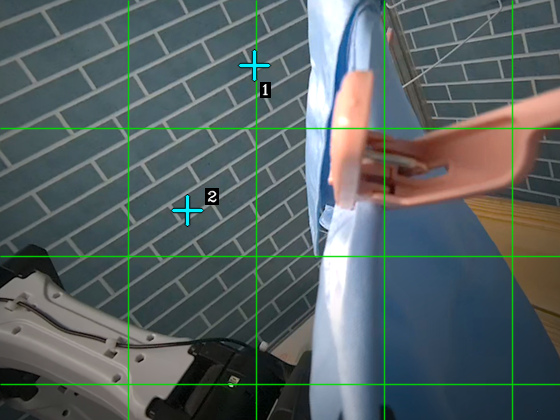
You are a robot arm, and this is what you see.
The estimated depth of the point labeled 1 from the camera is 31.1 inches.
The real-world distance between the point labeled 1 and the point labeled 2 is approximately 11.2 inches.
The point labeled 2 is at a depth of 31.5 inches.
